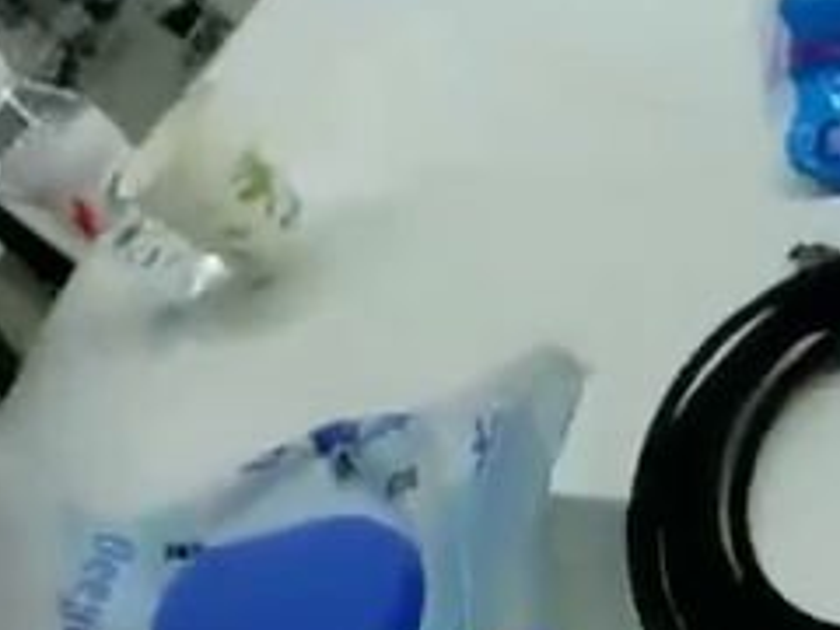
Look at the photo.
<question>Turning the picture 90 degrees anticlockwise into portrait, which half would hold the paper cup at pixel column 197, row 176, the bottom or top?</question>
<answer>bottom</answer>
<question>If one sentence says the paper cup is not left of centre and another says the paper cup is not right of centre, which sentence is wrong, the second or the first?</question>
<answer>the first</answer>
